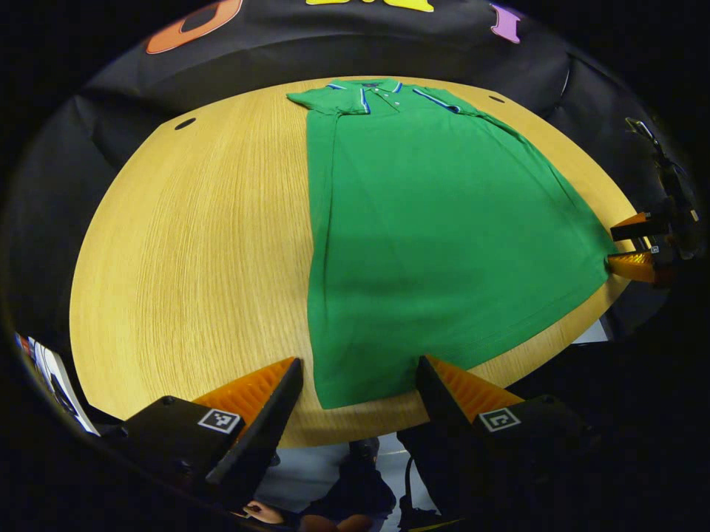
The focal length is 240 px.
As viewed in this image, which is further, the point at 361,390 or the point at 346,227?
the point at 346,227

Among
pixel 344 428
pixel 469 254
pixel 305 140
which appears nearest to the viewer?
pixel 344 428

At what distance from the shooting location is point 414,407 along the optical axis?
12.0 cm

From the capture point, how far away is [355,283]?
0.154 metres

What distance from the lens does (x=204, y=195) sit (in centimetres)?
19.6

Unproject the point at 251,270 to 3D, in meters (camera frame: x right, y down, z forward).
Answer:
(-0.075, 0.003, 0.159)

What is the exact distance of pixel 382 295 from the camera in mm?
151

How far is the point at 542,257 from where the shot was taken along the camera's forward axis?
165mm

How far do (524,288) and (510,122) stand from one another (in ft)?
1.415

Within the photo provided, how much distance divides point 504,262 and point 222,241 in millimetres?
228

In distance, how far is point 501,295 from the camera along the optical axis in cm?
15.1

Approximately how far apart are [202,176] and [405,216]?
228 millimetres

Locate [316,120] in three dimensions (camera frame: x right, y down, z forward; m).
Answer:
(-0.052, -0.220, 0.255)

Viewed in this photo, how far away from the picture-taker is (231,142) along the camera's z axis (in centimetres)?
24.5

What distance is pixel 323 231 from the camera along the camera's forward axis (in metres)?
0.171

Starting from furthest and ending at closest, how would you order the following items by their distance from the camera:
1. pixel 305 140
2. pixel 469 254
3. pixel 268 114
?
1. pixel 268 114
2. pixel 305 140
3. pixel 469 254

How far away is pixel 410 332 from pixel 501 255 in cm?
10.4

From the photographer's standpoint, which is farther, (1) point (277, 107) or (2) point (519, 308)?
(1) point (277, 107)

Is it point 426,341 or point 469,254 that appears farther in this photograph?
point 469,254

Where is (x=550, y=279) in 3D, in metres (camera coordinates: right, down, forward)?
(0.172, 0.013, 0.155)

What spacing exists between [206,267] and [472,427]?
0.201 meters

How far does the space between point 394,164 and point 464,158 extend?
0.089 meters

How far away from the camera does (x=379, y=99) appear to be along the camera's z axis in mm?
306
